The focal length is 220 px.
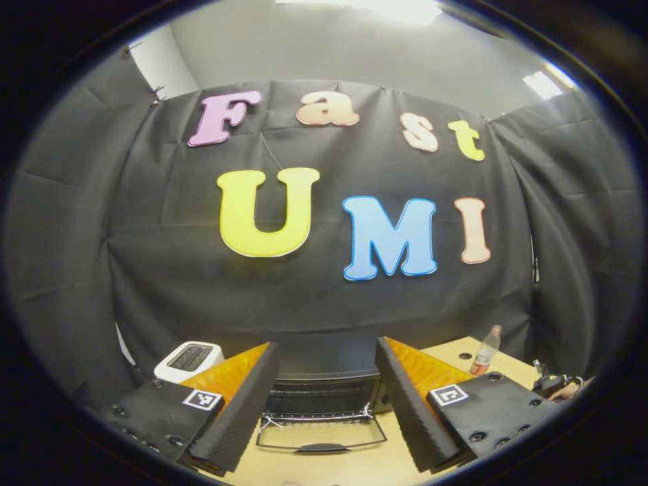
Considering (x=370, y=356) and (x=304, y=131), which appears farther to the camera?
(x=304, y=131)

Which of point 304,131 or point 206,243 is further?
point 304,131

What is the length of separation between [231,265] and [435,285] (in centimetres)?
72.1

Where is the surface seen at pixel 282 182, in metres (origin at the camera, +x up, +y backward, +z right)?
(0.234, -0.700, -0.141)

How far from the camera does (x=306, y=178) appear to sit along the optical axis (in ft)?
2.306

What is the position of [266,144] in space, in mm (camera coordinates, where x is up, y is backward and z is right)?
(419, -706, -210)

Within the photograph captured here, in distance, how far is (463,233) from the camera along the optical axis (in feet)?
2.437

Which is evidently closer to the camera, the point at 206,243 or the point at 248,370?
the point at 248,370

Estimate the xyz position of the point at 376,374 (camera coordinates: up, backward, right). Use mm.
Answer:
(-293, -343, 106)

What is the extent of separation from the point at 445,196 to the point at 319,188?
50.6cm

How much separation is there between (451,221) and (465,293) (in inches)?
13.30

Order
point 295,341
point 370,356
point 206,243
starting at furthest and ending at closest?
point 206,243
point 295,341
point 370,356

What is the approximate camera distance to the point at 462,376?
0.064m

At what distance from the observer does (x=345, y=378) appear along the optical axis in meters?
0.337

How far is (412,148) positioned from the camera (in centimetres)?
75.7

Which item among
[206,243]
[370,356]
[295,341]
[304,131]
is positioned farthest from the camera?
[304,131]

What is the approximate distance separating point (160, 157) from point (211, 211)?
0.396 meters

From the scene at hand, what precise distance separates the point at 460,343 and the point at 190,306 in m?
1.050

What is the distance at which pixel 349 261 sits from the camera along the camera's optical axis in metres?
0.689

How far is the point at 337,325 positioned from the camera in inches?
26.24

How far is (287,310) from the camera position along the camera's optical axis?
65.0cm

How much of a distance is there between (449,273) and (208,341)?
0.949 meters

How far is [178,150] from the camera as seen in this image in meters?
0.645
